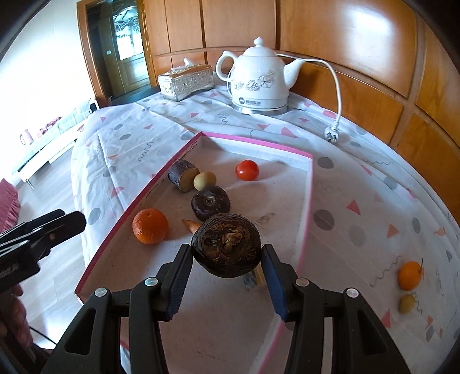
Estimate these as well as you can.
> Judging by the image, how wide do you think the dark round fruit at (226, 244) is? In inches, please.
about 1.8 in
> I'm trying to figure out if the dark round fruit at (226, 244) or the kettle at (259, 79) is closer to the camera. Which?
the dark round fruit
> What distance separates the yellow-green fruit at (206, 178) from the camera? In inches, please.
about 8.3 in
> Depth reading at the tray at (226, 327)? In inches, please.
about 5.0 in
